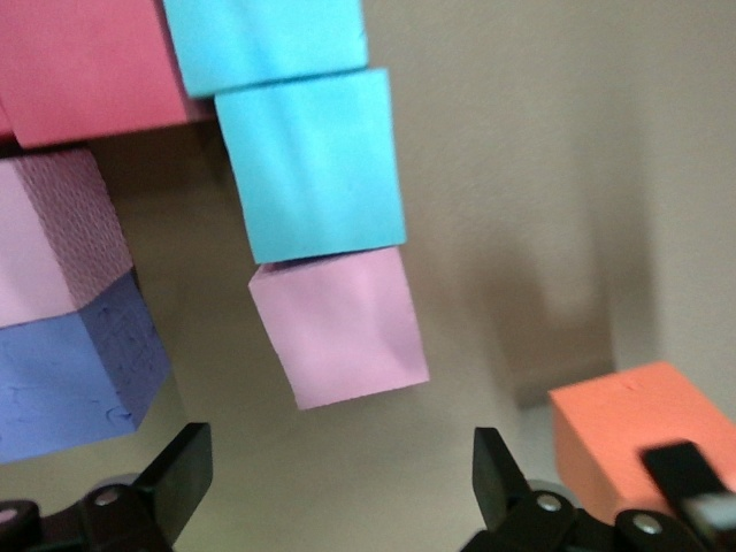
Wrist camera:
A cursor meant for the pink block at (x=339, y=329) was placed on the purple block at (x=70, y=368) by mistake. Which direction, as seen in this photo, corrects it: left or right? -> Right.
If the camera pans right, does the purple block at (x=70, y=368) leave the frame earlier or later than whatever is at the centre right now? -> Earlier.
